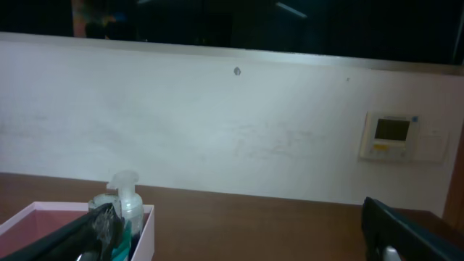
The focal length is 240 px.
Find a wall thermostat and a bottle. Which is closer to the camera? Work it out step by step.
Wall thermostat: pixel (390, 133), depth ≈ 60.4 cm
Bottle: pixel (125, 177), depth ≈ 33.1 cm
Depths: 33.1 < 60.4
Closer to the camera: bottle
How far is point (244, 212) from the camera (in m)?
0.57
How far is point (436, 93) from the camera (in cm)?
58.8
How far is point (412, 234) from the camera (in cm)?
6.4
